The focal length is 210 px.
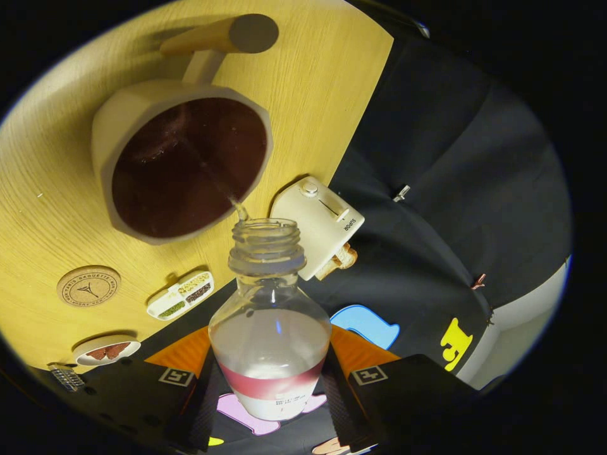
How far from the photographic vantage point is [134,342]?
0.869 ft

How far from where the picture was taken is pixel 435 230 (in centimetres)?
93.7

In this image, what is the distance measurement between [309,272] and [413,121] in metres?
0.886

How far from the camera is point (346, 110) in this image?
36.5 centimetres

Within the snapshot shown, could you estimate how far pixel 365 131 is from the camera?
35.04 inches

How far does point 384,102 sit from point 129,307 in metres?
1.196

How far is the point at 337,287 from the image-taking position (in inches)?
27.73

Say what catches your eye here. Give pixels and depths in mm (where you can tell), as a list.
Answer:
- bottle (269, 328): 83 mm
- wooden table (29, 189)
- cup (181, 167)
- white appliance (318, 224): 358 mm
- round coaster (88, 285)

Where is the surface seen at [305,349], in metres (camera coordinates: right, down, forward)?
(0.003, 0.065, 0.082)

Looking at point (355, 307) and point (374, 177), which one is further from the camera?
point (374, 177)

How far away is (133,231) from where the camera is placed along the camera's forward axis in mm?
59

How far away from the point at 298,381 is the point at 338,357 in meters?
0.026

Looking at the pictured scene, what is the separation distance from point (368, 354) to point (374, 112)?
1057 mm

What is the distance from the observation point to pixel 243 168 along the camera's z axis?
0.107m

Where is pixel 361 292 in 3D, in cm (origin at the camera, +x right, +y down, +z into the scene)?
(22.4, 27.1, 71.6)

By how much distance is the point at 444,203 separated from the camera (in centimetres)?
84.2

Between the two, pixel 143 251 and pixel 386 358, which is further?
pixel 143 251
